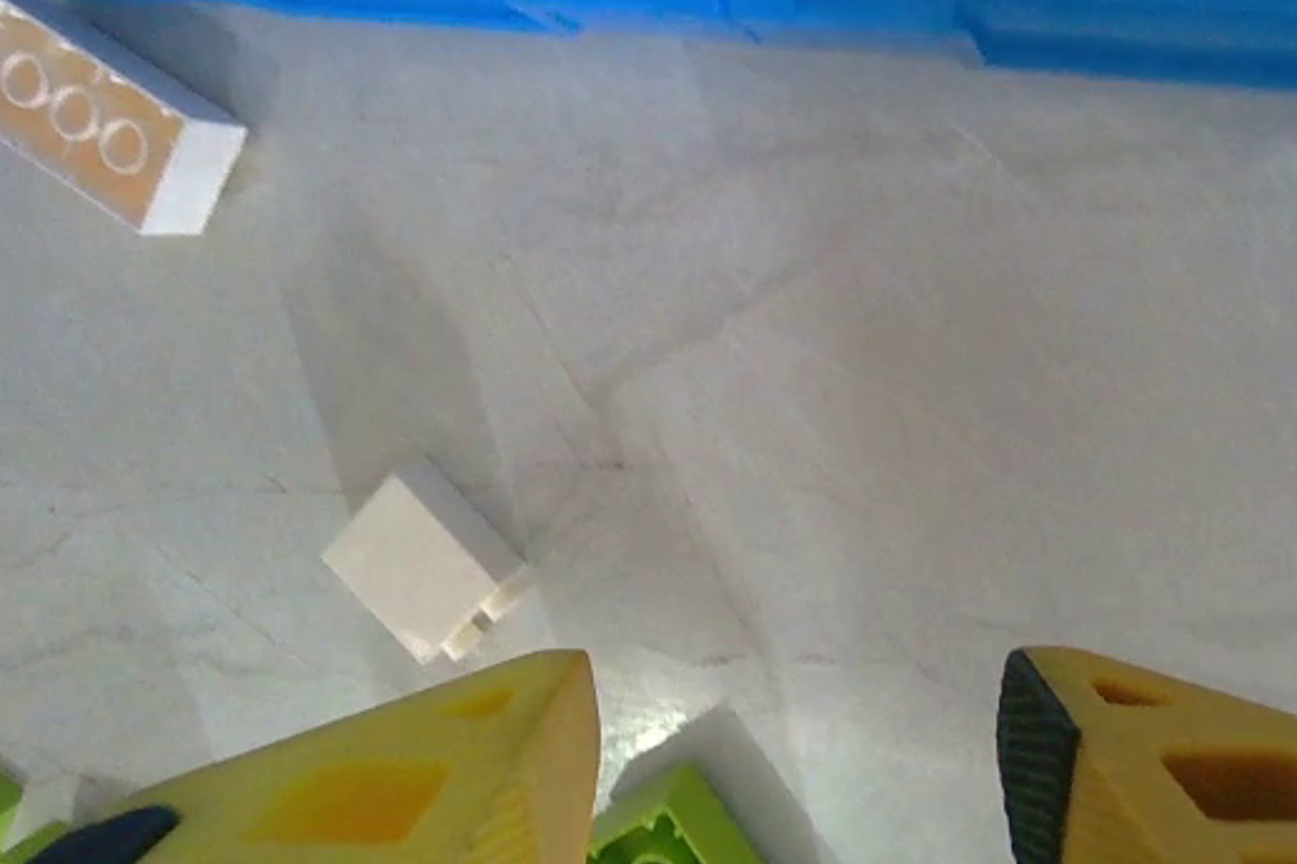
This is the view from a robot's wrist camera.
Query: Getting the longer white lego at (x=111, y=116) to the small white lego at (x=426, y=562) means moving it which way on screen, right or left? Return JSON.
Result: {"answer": "right"}
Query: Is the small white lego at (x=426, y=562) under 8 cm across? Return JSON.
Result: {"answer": true}
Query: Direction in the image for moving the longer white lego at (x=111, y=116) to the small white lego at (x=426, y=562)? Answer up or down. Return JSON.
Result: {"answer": "down"}
